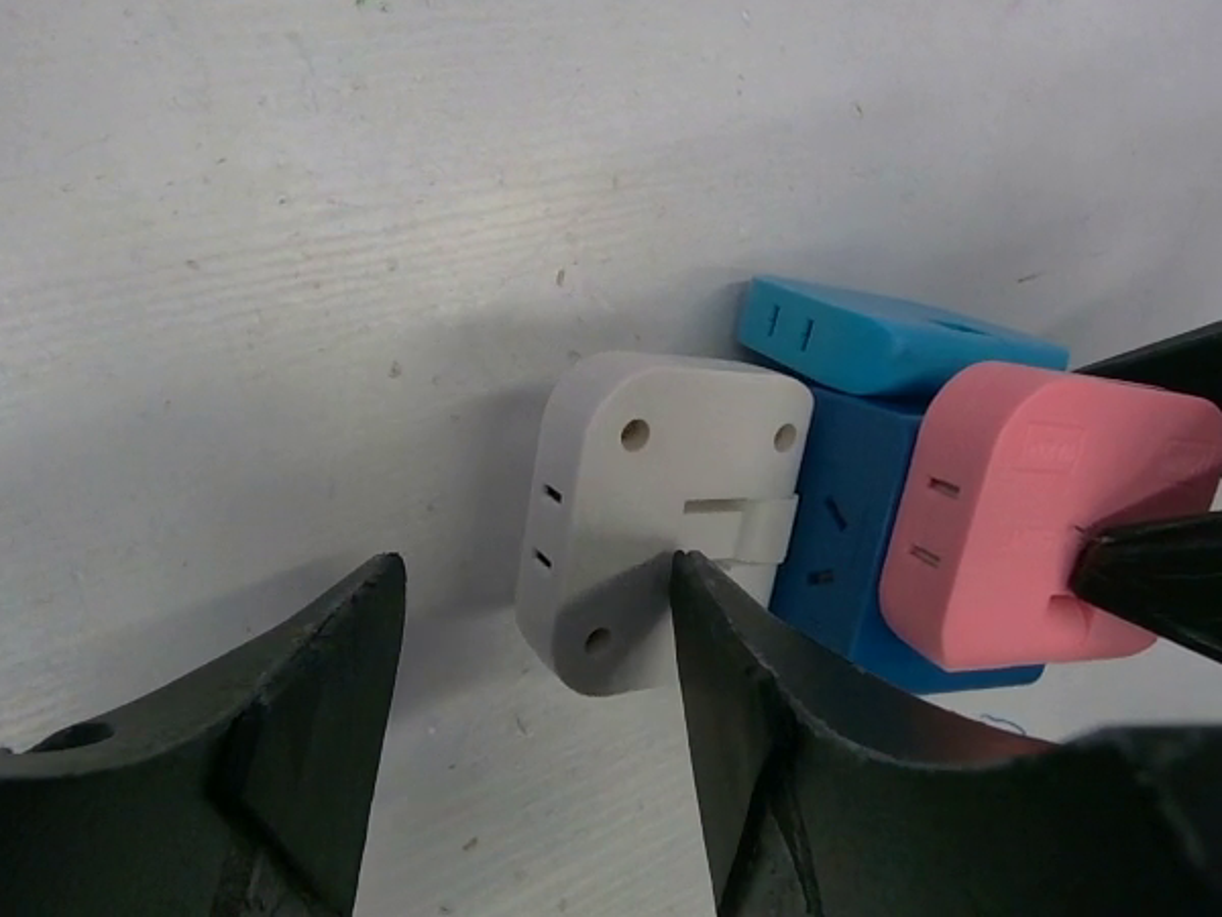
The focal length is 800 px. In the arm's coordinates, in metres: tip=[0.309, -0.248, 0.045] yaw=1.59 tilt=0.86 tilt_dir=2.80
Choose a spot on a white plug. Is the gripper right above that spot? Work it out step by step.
White plug: at (662, 490)
Going straight down, the gripper lands at: (539, 565)
Gap right in the picture ≈ 0.020 m
Gap up in the picture ≈ 0.014 m
Picture right, in the arm's axes = (cos(yaw), sin(yaw)) = (cos(1.59), sin(1.59)) = (-0.019, 1.000)
Picture up, in the arm's axes = (-sin(yaw), cos(yaw)) = (-1.000, -0.019)
Move = gap right * picture right + gap up * picture up = 0.020 * (-0.019, 1.000) + 0.014 * (-1.000, -0.019) = (-0.014, 0.020) m
Target = tip + move = (0.309, -0.248) + (-0.014, 0.020) = (0.295, -0.228) m
Distance to move = sqrt((-0.014)^2 + 0.020^2) = 0.024 m
Lined up (within 0.02 m)? 0.024 >= 0.02, so no
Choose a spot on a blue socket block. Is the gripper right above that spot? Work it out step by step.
Blue socket block: at (846, 530)
Going straight down, the gripper lands at: (539, 565)
Gap right in the picture ≈ 0.055 m
Gap up in the picture ≈ 0.006 m
Picture right, in the arm's axes = (cos(yaw), sin(yaw)) = (cos(1.59), sin(1.59)) = (-0.019, 1.000)
Picture up, in the arm's axes = (-sin(yaw), cos(yaw)) = (-1.000, -0.019)
Move = gap right * picture right + gap up * picture up = 0.055 * (-0.019, 1.000) + 0.006 * (-1.000, -0.019) = (-0.007, 0.055) m
Target = tip + move = (0.309, -0.248) + (-0.007, 0.055) = (0.302, -0.193) m
Distance to move = sqrt((-0.007)^2 + 0.055^2) = 0.055 m
Lined up (within 0.02 m)? 0.055 >= 0.02, so no
